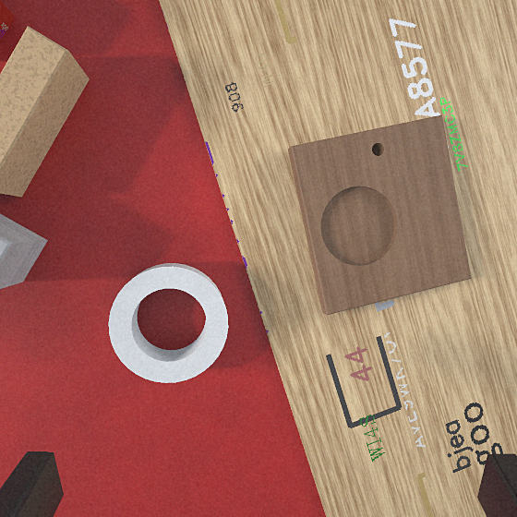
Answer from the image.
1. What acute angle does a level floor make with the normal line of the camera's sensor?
82°
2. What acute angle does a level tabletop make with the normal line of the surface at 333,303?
90°
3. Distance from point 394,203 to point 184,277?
4.1 inches
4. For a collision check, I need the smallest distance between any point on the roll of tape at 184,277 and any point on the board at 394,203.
1.8 inches
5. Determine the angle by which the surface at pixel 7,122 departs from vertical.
90°
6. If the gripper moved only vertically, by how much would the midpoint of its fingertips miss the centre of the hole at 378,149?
4.6 inches
